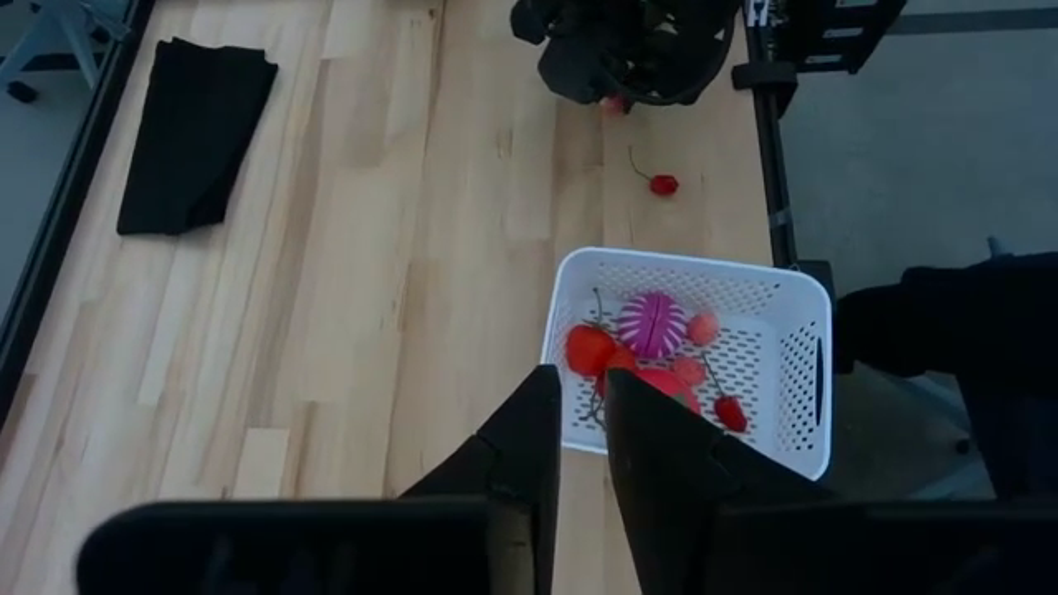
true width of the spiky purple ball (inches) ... 2.1
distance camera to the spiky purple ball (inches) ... 16.8
